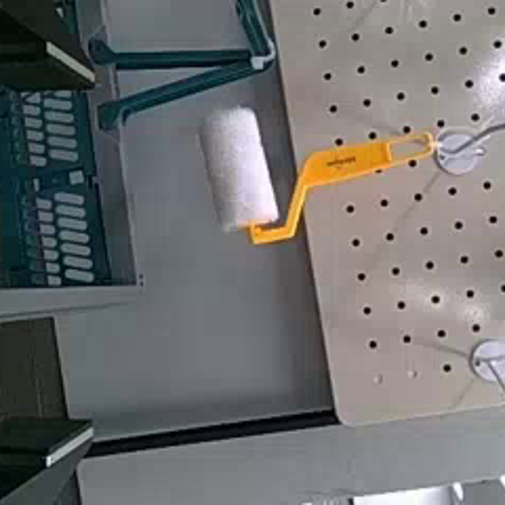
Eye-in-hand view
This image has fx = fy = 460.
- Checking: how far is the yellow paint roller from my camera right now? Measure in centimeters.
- 30.2 cm
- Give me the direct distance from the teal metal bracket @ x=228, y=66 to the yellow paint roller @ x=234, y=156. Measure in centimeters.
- 6.1 cm
